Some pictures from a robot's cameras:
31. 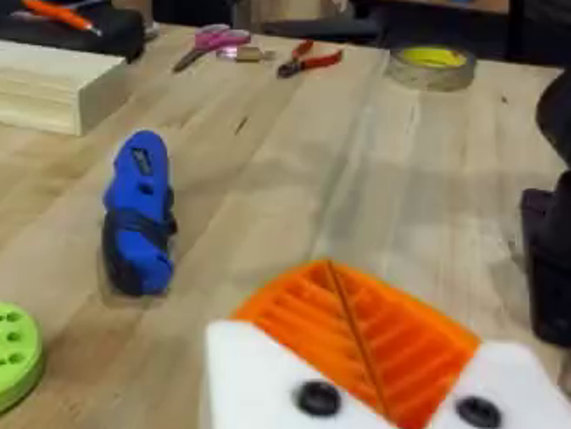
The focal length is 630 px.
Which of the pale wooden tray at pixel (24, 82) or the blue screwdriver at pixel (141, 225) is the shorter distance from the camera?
the blue screwdriver

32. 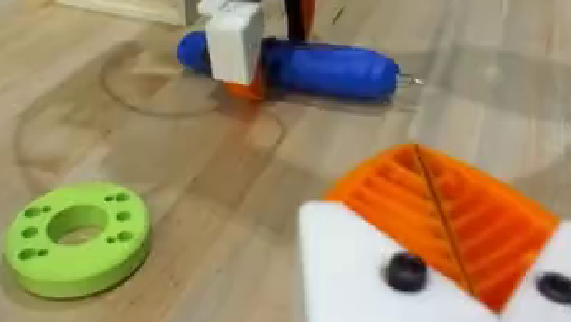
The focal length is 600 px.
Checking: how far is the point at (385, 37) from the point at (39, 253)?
0.419 m

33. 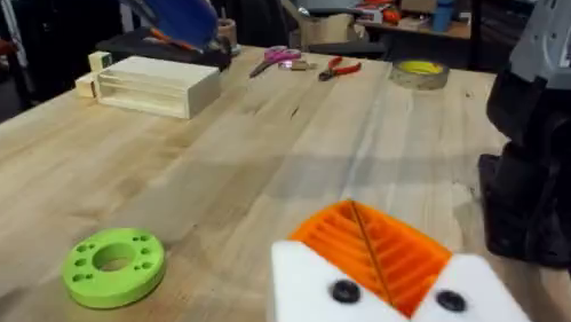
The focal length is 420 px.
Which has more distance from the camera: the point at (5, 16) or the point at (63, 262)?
the point at (5, 16)

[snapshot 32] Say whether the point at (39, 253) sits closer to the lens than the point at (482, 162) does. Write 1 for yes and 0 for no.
1

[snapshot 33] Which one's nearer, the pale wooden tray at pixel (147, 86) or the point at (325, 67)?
the pale wooden tray at pixel (147, 86)

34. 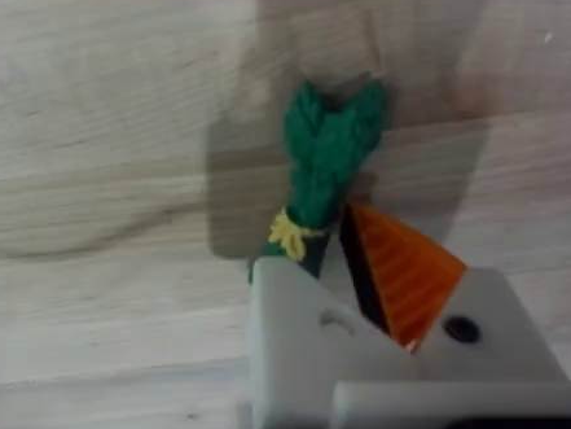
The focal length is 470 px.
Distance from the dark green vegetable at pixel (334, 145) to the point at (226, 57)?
0.052 m

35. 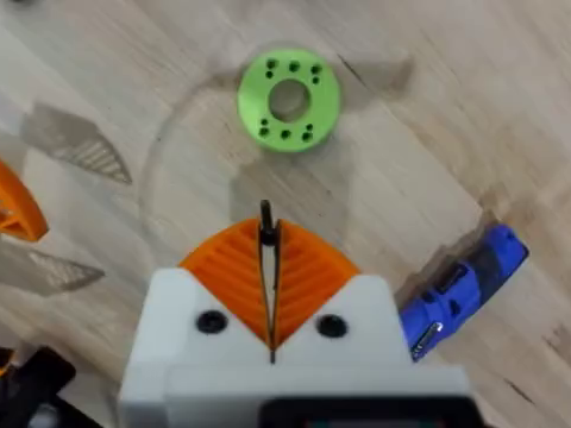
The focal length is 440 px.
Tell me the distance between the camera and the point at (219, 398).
0.101 m

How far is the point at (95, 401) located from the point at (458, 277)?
0.398 m

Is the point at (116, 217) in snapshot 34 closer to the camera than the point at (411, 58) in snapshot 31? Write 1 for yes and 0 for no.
1

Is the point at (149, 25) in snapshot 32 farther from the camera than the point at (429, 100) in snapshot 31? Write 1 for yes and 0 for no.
0

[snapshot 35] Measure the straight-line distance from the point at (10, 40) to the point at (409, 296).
0.444 m

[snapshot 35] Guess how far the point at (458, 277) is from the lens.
0.425 m

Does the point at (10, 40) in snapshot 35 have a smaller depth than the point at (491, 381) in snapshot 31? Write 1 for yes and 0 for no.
0

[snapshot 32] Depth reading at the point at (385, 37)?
0.637 m

